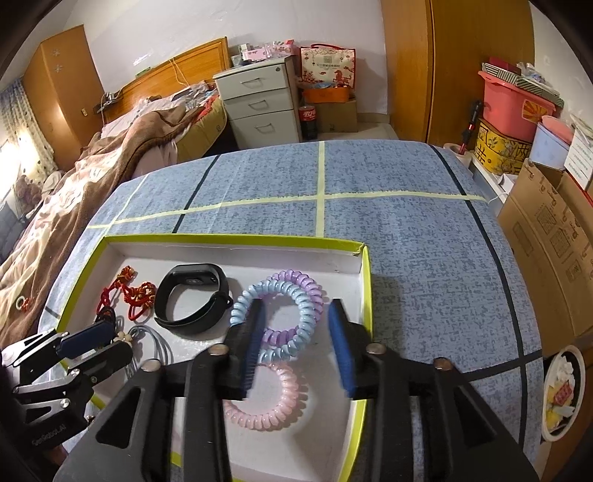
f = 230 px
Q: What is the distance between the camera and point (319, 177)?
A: 9.2 in
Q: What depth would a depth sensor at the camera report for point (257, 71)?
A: 34.9 in
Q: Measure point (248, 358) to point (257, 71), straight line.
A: 49.3 in
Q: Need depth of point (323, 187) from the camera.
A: 8.8 in
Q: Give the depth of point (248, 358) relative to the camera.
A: 3.1 in
